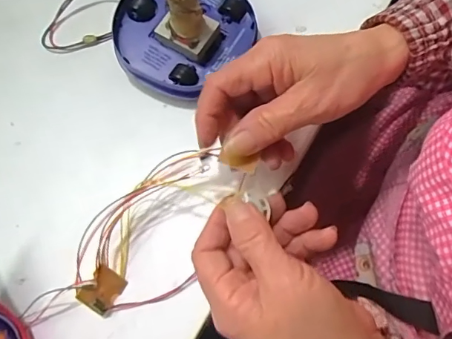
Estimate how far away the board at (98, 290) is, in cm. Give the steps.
Edge pixels: (113, 270), (88, 307)
Actual span ~ 2.9 cm
Span in pixels = sqrt((113 - 88)**2 + (307 - 270)**2) = 45 px
Focal length ~ 450 px
Depth = focal length * actual span / span in pixels = 450 * 2.9 / 45 = 29.0 cm
